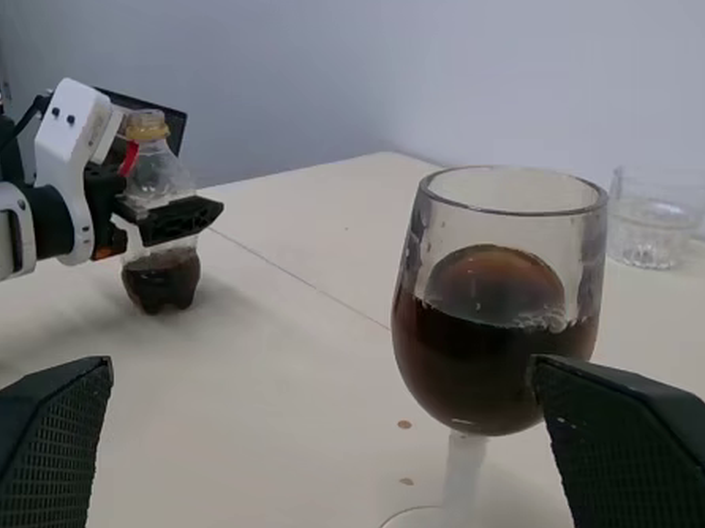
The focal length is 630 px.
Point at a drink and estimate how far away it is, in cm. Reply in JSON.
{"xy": [489, 312], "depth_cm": 20.5}
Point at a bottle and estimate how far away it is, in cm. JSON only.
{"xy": [162, 272], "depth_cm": 48.3}
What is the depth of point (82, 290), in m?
0.54
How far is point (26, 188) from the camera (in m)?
0.41
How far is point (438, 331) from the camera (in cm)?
21.6
